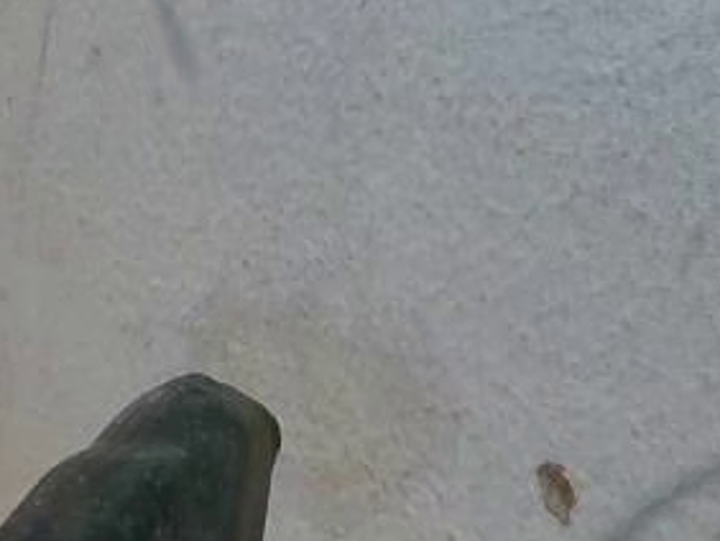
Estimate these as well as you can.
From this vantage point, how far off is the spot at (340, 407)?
18 cm
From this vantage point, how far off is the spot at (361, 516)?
18 cm
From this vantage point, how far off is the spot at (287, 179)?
19 cm
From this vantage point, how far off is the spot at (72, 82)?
25 cm
